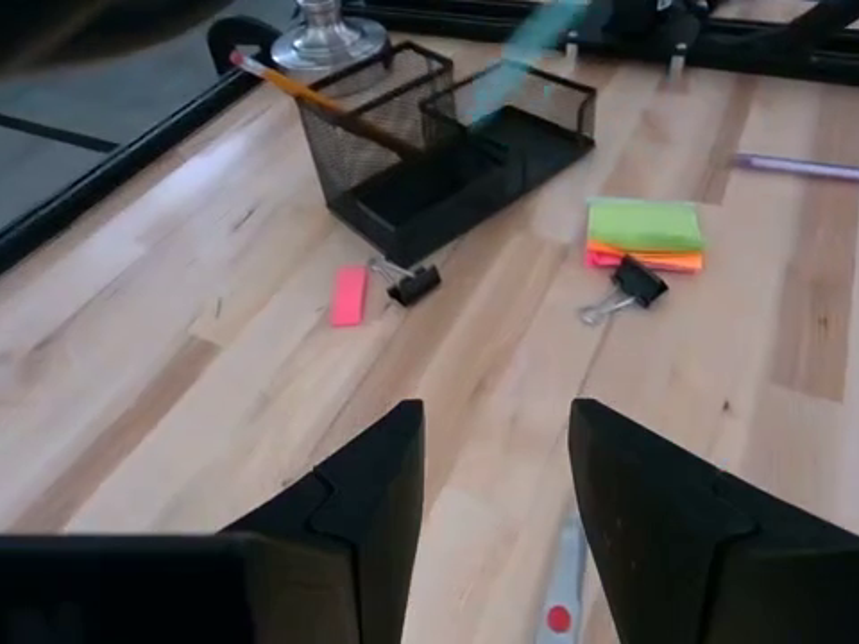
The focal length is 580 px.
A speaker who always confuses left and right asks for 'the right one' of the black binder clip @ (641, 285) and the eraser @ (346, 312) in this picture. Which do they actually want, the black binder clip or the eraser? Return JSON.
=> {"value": "the eraser"}
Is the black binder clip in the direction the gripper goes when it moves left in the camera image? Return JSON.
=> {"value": "no"}
